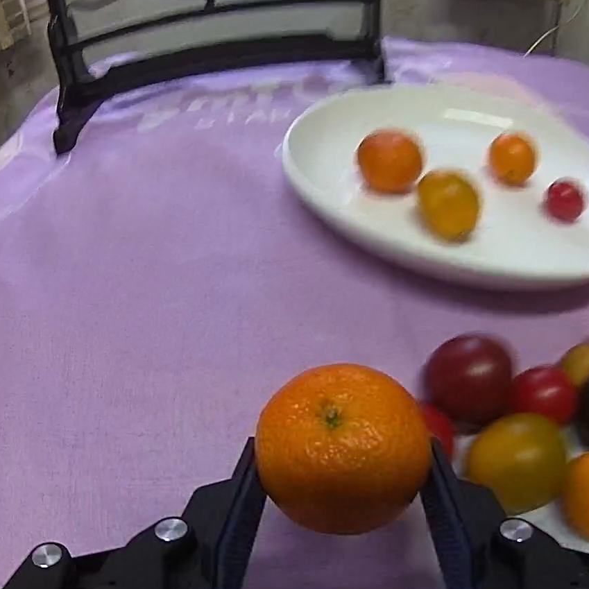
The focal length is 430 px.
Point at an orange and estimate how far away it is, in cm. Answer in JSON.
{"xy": [342, 440], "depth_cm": 9.5}
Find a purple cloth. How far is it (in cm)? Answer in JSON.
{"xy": [80, 352], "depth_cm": 19.5}
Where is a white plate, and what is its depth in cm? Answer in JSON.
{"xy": [515, 249], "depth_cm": 23.7}
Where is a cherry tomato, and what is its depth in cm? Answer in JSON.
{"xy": [565, 202], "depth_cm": 24.3}
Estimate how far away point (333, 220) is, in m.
0.21
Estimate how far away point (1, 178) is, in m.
0.30
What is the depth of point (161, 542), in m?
0.07
